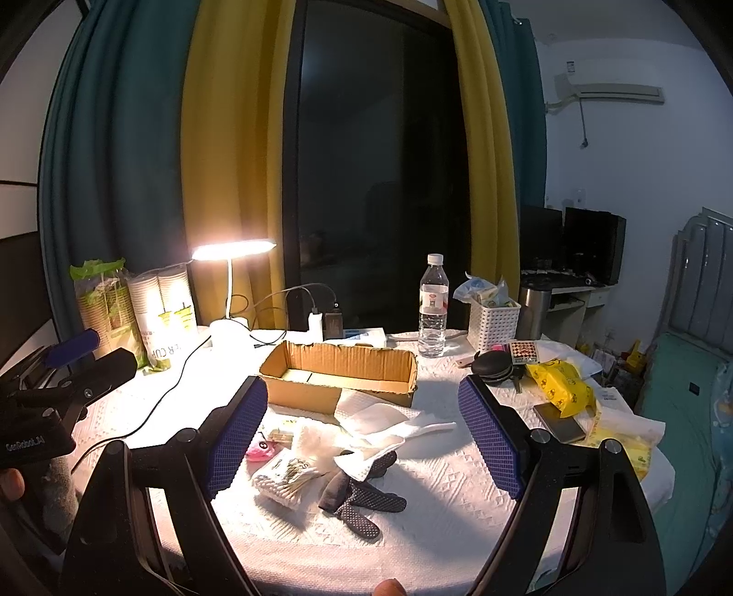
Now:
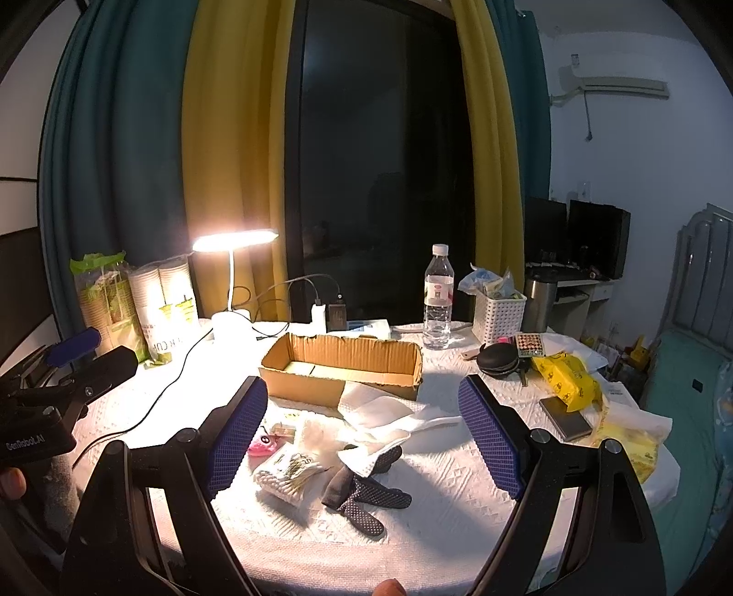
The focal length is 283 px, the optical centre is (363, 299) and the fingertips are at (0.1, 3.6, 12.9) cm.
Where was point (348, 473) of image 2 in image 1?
[344, 478]
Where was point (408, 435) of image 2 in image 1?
[403, 441]
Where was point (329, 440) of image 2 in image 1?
[325, 446]
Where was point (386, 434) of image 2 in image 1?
[381, 440]
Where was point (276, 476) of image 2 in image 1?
[274, 480]
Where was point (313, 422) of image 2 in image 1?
[310, 428]
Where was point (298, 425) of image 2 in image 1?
[296, 431]
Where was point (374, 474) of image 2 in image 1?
[370, 478]
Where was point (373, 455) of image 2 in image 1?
[369, 459]
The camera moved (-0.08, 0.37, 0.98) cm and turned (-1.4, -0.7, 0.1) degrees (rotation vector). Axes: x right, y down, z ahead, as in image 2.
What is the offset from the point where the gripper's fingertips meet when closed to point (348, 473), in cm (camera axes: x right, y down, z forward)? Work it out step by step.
Match in image 1: (344, 478)
Lens distortion: too large to triangulate
Depth by eye ≈ 28.6 cm
Right of the camera ≈ -1.7 cm
Down from the camera ≈ 20.4 cm
Offset = (right, down, depth) − fingertips = (-1.7, 20.4, 28.6) − (0.1, 3.6, 12.9) = (-1.8, 16.8, 15.7) cm
Would closing now pinch that exact spot? no
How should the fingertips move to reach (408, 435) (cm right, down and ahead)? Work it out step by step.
Match in image 1: (403, 441)
Lens distortion: too large to triangulate
Depth by eye ≈ 27.6 cm
Right of the camera ≈ 4.9 cm
Down from the camera ≈ 14.6 cm
Offset = (right, down, depth) − fingertips = (4.9, 14.6, 27.6) − (0.1, 3.6, 12.9) = (4.8, 11.0, 14.7) cm
Would closing now pinch that exact spot? no
